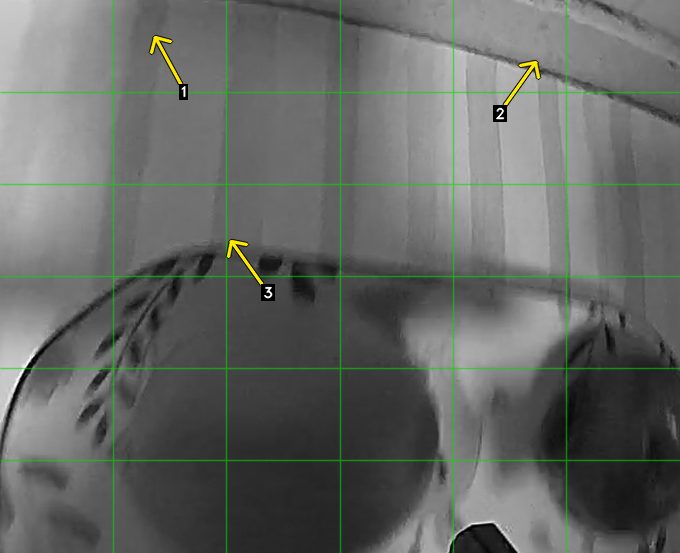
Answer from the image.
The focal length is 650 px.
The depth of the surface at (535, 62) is 28.5 centimeters.
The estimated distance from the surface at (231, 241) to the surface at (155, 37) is 8.9 centimeters.
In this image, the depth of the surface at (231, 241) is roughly 22.9 centimeters.
